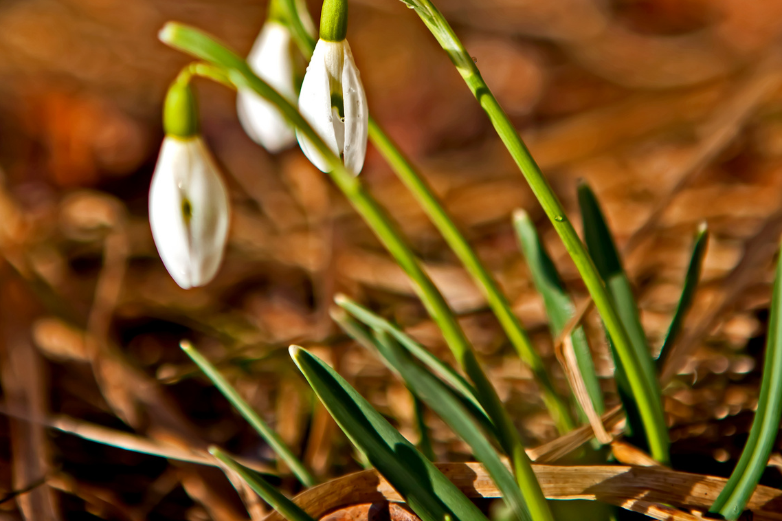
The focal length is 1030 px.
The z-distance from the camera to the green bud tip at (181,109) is 14 centimeters.
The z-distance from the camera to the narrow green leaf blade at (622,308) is 15 centimeters.
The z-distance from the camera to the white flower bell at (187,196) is 14 centimeters.
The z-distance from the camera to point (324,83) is 13 centimeters.
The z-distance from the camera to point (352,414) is 14 centimeters.
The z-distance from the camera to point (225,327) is 23 centimeters.
